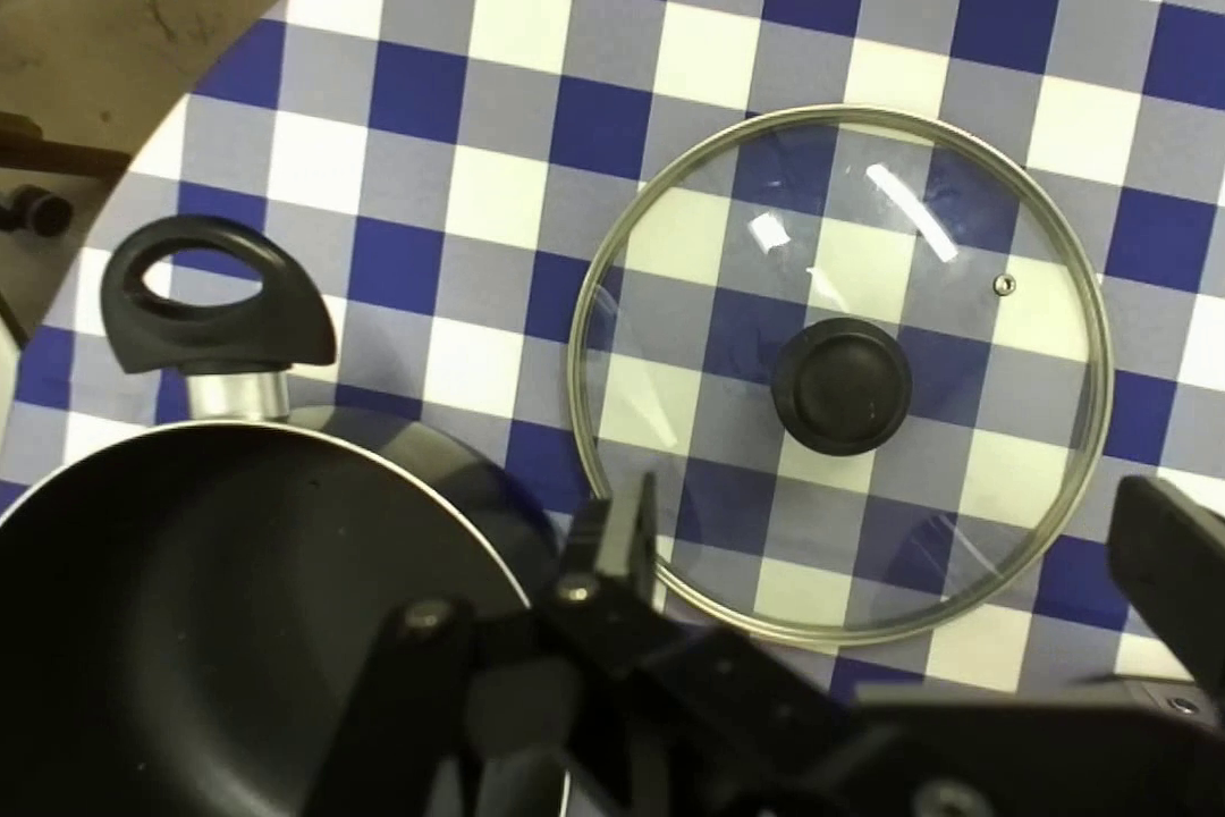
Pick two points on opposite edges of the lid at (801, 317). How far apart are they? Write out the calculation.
Physical size ≈ 24.5 cm
Endpoints: (680, 159), (1005, 584)
Apparent size = sqrt((1005 - 680)^2 + (584 - 159)^2) = 535 px
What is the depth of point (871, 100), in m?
0.373
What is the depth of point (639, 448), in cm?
39.2
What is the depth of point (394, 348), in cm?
39.6
